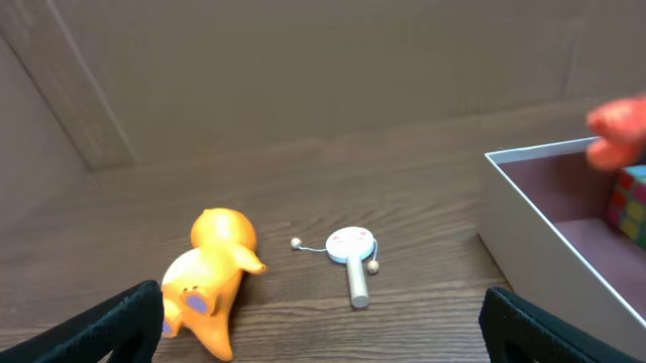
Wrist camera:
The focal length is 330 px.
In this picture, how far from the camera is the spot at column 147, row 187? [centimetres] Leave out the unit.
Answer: 56
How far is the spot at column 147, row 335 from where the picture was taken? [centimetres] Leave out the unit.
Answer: 9
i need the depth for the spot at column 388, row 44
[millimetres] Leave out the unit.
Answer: 524
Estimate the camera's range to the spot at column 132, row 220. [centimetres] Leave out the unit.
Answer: 48
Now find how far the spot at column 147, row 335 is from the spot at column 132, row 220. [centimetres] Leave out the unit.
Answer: 46
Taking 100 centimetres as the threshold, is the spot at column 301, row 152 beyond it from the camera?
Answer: No.
